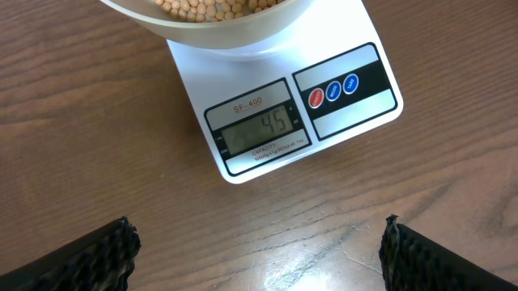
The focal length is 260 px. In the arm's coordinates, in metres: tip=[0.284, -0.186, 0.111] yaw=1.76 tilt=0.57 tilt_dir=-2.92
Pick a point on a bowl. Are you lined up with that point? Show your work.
Bowl: pixel (232, 33)
Going straight down, the gripper lands at: (262, 203)
Gap right in the picture ≈ -0.015 m
Gap up in the picture ≈ 0.091 m
Picture right, in the arm's axes = (cos(yaw), sin(yaw)) = (cos(1.76), sin(1.76)) = (-0.188, 0.982)
Picture up, in the arm's axes = (-sin(yaw), cos(yaw)) = (-0.982, -0.188)
Move = gap right × picture right + gap up × picture up = -0.015 × (-0.188, 0.982) + 0.091 × (-0.982, -0.188) = (-0.087, -0.032) m
New position = tip + move = (0.284, -0.186) + (-0.087, -0.032) = (0.197, -0.218) m
Length of the move = √((-0.087)² + (-0.032)²) = 0.093 m
Lined up (within 0.02 m)? 0.093 ≥ 0.02, so no
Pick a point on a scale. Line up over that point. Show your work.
Scale: pixel (294, 92)
Going straight down, the gripper lands at: (262, 203)
Gap right in the picture ≈ 0.023 m
Gap up in the picture ≈ 0.085 m
Picture right, in the arm's axes = (cos(yaw), sin(yaw)) = (cos(1.76), sin(1.76)) = (-0.188, 0.982)
Picture up, in the arm's axes = (-sin(yaw), cos(yaw)) = (-0.982, -0.188)
Move = gap right × picture right + gap up × picture up = 0.023 × (-0.188, 0.982) + 0.085 × (-0.982, -0.188) = (-0.088, 0.007) m
New position = tip + move = (0.284, -0.186) + (-0.088, 0.007) = (0.196, -0.179) m
Length of the move = √((-0.088)² + 0.007²) = 0.088 m
Lined up already (within 0.02 m)? 0.088 ≥ 0.02, so no
